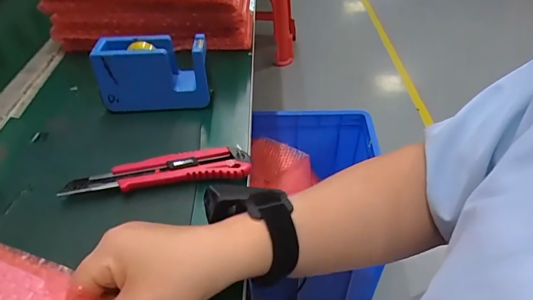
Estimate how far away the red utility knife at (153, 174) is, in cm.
37.8
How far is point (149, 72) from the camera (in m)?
0.433
